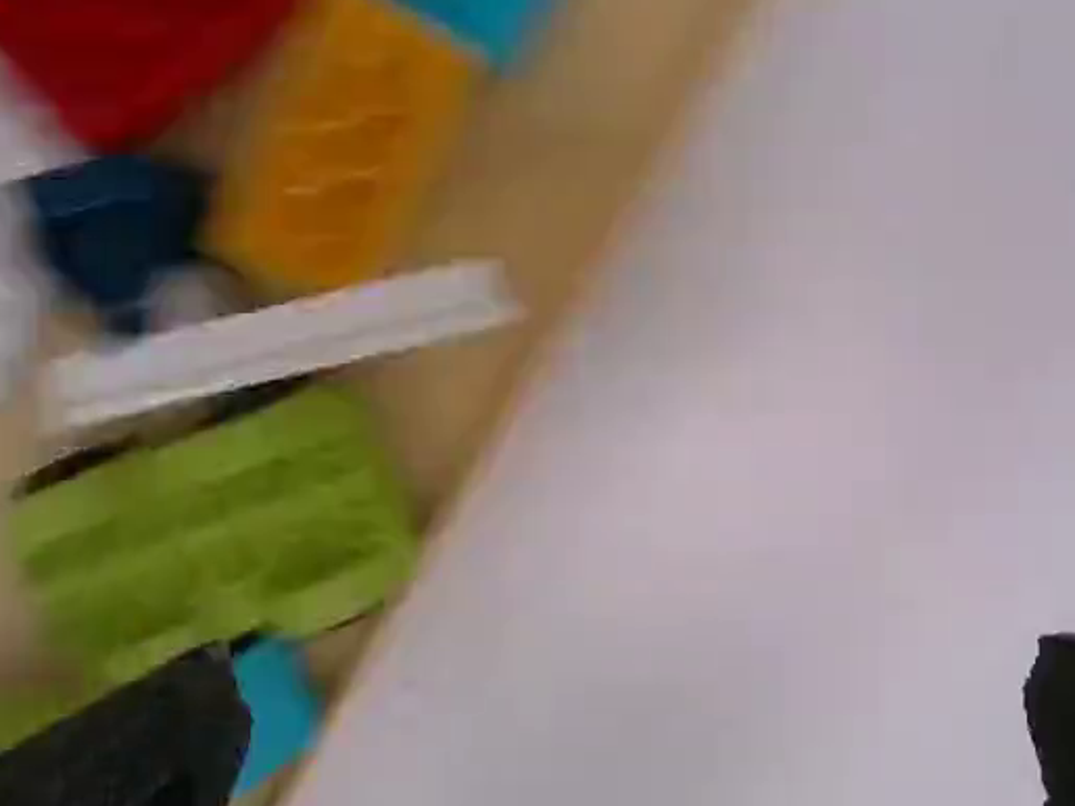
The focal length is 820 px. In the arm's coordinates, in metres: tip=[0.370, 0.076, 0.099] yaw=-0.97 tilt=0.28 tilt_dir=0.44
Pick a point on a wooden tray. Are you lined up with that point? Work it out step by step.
Wooden tray: at (558, 278)
Going straight down, the gripper lands at: (616, 430)
Error right in the image ~ -0.014 m
Error up in the image ~ 0.041 m
Image right, in the arm's axes = (cos(yaw), sin(yaw)) = (cos(-0.97), sin(-0.97)) = (0.565, -0.825)
Image up, in the arm's axes = (-sin(yaw), cos(yaw)) = (0.825, 0.565)
Move = error right * image right + error up * image up = -0.014 * (0.565, -0.825) + 0.041 * (0.825, 0.565) = (0.026, 0.035) m
Target = tip + move = (0.370, 0.076) + (0.026, 0.035) = (0.396, 0.111) m
Distance to move = sqrt(0.026**2 + 0.035**2) = 0.044 m
Lined up (within 0.02 m)? 0.044 >= 0.02, so no
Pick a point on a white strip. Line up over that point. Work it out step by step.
White strip: at (287, 341)
Going straight down, the gripper lands at: (616, 430)
Error right in the image ~ -0.071 m
Error up in the image ~ 0.031 m
Image right, in the arm's axes = (cos(yaw), sin(yaw)) = (cos(-0.97), sin(-0.97)) = (0.565, -0.825)
Image up, in the arm's axes = (-sin(yaw), cos(yaw)) = (0.825, 0.565)
Move = error right * image right + error up * image up = -0.071 * (0.565, -0.825) + 0.031 * (0.825, 0.565) = (-0.015, 0.076) m
Target = tip + move = (0.370, 0.076) + (-0.015, 0.076) = (0.355, 0.152) m
Distance to move = sqrt((-0.015)**2 + 0.076**2) = 0.077 m
Lined up before the move (within 0.02 m)? 0.077 >= 0.02, so no
